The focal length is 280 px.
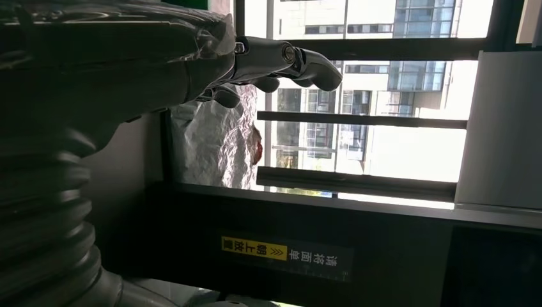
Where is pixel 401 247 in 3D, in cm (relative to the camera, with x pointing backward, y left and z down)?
(-28.3, -13.3, 10.0)

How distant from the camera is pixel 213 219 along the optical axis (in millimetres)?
335

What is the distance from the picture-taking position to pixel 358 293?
0.969 ft

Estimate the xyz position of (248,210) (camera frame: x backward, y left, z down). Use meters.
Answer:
(-0.321, 0.028, 0.068)

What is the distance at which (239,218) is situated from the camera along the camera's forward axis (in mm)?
325

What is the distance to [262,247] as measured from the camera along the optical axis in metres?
0.321

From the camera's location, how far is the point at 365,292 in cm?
29.4

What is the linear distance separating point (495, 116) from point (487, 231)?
1417 millimetres

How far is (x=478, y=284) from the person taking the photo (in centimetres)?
27.1

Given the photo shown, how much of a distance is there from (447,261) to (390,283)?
61 mm

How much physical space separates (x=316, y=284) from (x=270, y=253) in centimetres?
6.1

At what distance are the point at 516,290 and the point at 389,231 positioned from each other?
0.420 ft

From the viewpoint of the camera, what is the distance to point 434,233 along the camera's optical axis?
0.276 metres

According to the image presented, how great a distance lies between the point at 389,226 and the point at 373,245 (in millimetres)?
26

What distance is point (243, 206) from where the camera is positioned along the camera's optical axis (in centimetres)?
32.2

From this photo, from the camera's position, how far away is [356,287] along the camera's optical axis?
0.968ft

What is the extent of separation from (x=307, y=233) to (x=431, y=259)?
0.418 ft

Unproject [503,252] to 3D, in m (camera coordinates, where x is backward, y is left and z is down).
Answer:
(-0.267, -0.227, 0.099)
